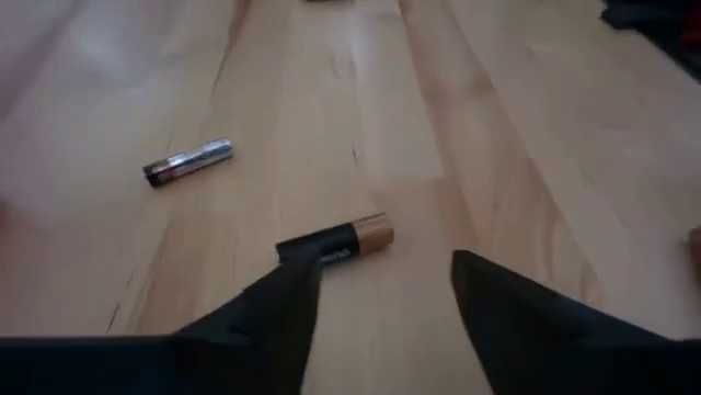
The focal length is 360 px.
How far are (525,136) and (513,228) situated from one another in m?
0.07

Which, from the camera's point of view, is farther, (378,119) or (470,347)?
(378,119)

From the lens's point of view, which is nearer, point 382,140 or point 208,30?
point 382,140

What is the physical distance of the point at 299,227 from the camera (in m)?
0.16

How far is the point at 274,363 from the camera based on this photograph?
0.06 m

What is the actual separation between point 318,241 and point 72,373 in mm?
113

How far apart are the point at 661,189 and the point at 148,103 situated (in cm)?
29.1

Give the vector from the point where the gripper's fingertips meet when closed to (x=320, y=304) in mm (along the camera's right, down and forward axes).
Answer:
(-23, 21, 29)

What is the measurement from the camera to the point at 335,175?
182 mm

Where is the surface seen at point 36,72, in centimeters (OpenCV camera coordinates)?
(-21.0, -8.5, 23.3)

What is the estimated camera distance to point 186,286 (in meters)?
0.14

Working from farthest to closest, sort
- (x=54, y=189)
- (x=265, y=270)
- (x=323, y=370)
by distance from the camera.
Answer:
(x=54, y=189) > (x=265, y=270) > (x=323, y=370)

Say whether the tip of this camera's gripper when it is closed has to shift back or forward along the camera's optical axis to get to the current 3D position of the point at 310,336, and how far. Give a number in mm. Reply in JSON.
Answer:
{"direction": "back", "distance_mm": 19}

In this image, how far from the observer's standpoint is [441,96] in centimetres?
22.8

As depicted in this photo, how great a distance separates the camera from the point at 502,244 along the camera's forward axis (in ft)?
0.52

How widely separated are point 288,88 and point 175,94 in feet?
0.23

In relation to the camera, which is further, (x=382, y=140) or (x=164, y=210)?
(x=382, y=140)

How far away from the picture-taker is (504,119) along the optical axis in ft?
0.70

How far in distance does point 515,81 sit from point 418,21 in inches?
4.06

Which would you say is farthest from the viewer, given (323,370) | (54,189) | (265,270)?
(54,189)

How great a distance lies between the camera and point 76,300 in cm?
13.7

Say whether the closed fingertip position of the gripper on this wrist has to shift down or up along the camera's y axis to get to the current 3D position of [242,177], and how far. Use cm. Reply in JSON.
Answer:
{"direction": "up", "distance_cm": 3.1}

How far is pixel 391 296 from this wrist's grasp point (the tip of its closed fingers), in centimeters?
3.7

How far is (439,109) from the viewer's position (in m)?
0.22

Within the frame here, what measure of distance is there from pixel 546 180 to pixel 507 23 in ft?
0.60

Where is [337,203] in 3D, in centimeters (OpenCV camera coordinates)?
(-0.7, 0.1, 17.0)

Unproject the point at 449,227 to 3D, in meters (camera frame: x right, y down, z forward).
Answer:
(0.044, 0.012, 0.162)
